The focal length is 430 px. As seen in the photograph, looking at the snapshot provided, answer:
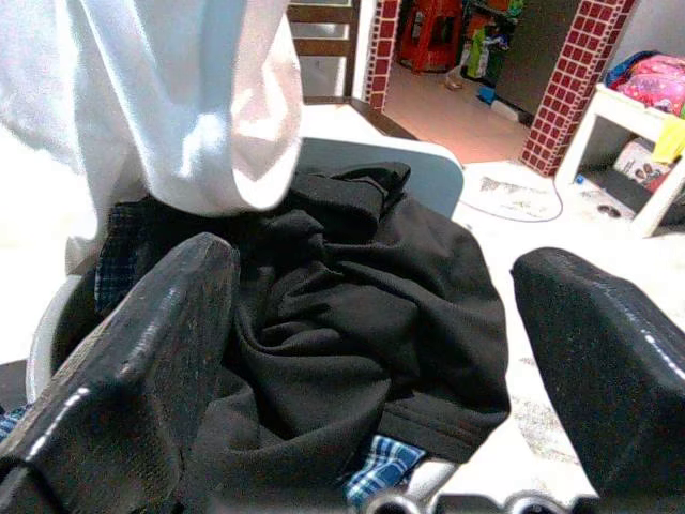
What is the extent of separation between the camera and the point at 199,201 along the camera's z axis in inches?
9.28

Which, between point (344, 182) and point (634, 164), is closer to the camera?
point (344, 182)

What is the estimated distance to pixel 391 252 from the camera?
0.286 meters

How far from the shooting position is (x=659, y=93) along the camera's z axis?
1.384m

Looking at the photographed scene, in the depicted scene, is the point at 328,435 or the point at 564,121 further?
the point at 564,121

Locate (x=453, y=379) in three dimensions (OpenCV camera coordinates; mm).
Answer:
(65, 73, 251)

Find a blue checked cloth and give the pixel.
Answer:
[384, 466]

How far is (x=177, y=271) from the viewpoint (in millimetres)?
76

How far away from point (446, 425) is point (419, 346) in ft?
0.147

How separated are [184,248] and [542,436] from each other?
98.7 centimetres

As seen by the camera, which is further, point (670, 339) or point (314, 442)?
point (314, 442)

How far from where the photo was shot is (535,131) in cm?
175.2

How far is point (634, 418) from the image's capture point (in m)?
0.063

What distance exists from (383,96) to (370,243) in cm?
113.2

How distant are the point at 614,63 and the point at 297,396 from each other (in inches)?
72.87

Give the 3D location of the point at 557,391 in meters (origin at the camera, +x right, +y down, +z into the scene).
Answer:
(0.043, 0.028, 0.086)

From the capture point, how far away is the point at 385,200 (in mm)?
330

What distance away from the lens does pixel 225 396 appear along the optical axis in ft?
0.670
